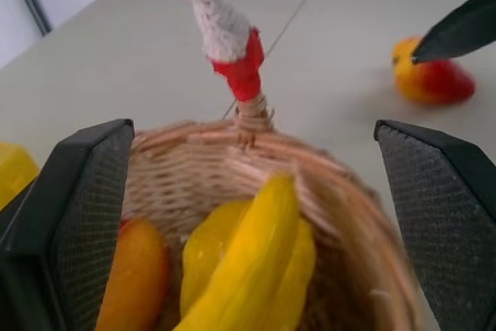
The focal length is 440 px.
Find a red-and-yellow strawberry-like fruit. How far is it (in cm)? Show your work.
Location: (440, 82)
Edges: (393, 55), (461, 101)
Span in the image = √((461 - 393)² + (101 - 55)²) = 82 px
Real span ≈ 6.4 cm
Depth = focal length × real span / span in the image = 440 × 6.4 / 82 = 34.3 cm
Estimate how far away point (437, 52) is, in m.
0.211
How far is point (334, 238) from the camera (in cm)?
20.9
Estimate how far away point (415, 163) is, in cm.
8.5
